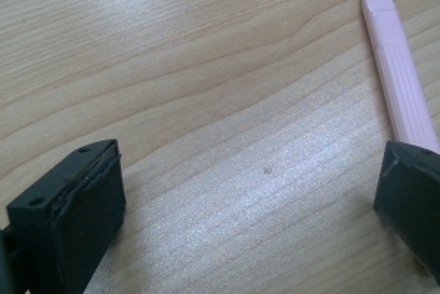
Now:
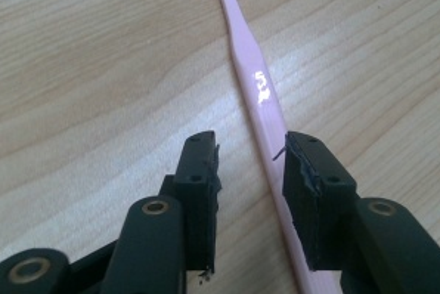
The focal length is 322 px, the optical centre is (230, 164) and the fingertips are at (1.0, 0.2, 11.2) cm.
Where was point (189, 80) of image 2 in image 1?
[329, 28]
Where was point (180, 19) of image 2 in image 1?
out of view
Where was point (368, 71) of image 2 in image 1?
out of view
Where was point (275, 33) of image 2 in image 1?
out of view
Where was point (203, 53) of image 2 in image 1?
[340, 8]
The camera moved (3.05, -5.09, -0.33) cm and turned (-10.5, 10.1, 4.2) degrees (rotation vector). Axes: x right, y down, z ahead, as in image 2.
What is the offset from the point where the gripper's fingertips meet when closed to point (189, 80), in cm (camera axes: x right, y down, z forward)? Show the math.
Same point in image 1: (329, 28)
Lens distortion: small
Corrected for the turn = (329, 28) rotated by (10.5, -10.1, -4.2) degrees = (263, -47)
Disparity in y = -47 − 80 = -127 px
Pixels from centre = -47 − 164 = -211 px
Depth = (focal length × move down − pixels from centre × move ahead) ÷ disparity = (322 × (-5.09) − (-211) × (-0.33)) ÷ (-127) = (-1638.98 − 69.63) ÷ (-127) = -1708.61 ÷ (-127) = 13.5 cm
Right of the camera = (x − centre x) × depth ÷ focal length = (189 − 230) × 13.5 ÷ 322 = -1.7 cm
Down from the camera = (y − centre y) × depth ÷ focal length = (80 − 164) × 13.5 ÷ 322 = -3.5 cm
From the fingertips = (right, down, depth) − fingertips = (-1.7, -3.5, 13.5) − (1.0, 0.2, 11.2) = (-2.7, -3.7, 2.3) cm
Between the fingers? no
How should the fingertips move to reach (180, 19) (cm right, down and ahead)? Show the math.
Same point in image 1: out of view, so can't triangulate
Depth ≈ 13.9 cm
Right of the camera = (x − centre x) × depth ÷ focal length = (180 − 230) × 13.9 ÷ 322 = -2.2 cm
Down from the camera = (y − centre y) × depth ÷ focal length = (19 − 164) × 13.9 ÷ 322 = -6.3 cm
From the fingertips = (right, down, depth) − fingertips = (-2.2, -6.3, 13.9) − (1.0, 0.2, 11.2) = (-3.2, -6.5, 2.7) cm
Between the fingers? no
